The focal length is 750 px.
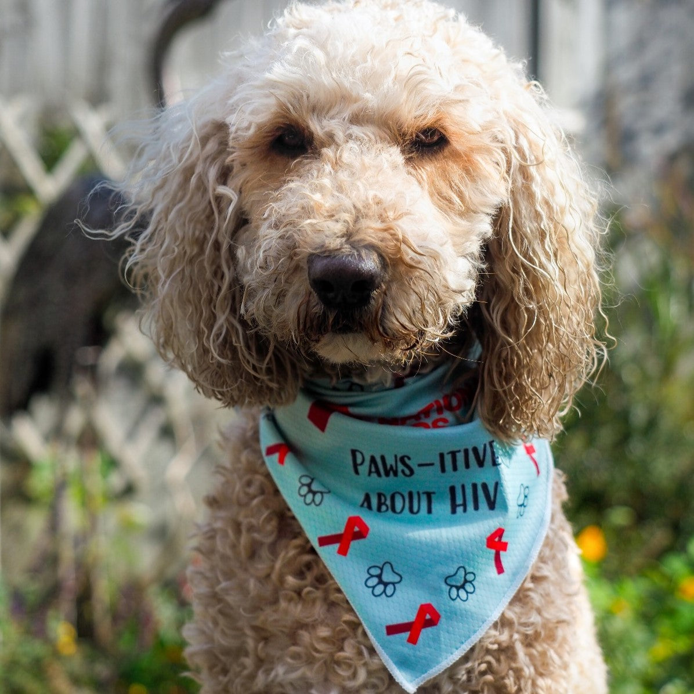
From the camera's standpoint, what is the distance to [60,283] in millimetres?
2686

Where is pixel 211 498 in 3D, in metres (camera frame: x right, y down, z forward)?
(-0.30, 0.33, 1.65)

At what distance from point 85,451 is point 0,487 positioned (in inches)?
18.4

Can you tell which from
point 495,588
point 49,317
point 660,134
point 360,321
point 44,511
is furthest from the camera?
point 660,134

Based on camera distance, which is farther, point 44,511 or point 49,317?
point 44,511

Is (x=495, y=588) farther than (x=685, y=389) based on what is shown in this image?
No

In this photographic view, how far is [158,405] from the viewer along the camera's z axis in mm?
3547

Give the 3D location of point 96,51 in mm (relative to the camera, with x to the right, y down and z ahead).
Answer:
(-1124, -1322, 3361)

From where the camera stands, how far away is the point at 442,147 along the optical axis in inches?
54.2

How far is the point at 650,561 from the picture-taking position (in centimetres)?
322

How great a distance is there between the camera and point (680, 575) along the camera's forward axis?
2.80 m

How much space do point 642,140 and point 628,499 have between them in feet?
6.40

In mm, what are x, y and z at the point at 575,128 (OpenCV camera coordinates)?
(1122, -1073, 3686)

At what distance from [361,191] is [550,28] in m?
2.99

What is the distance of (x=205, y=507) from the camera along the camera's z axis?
1.75m

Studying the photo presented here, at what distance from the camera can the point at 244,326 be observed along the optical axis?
1541mm

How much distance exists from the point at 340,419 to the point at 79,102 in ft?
7.91

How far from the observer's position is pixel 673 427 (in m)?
3.58

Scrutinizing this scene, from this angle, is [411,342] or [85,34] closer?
[411,342]

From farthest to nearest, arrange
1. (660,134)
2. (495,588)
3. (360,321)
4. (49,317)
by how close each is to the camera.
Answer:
(660,134)
(49,317)
(495,588)
(360,321)

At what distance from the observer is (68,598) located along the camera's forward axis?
116 inches

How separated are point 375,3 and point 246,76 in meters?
0.30

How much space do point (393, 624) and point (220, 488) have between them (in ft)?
1.56
